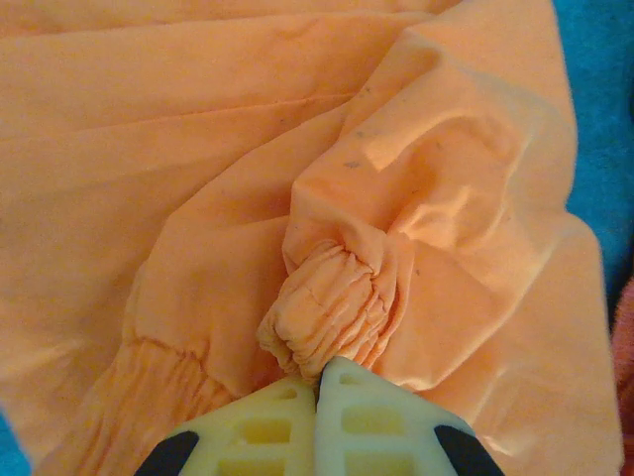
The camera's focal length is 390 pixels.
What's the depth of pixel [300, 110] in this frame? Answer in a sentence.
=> The range from the camera to pixel [300, 110] is 165 mm.
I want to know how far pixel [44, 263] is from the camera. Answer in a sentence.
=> The camera depth at pixel [44, 263] is 128 mm.
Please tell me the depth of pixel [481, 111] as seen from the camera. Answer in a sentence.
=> The picture puts pixel [481, 111] at a depth of 149 mm.
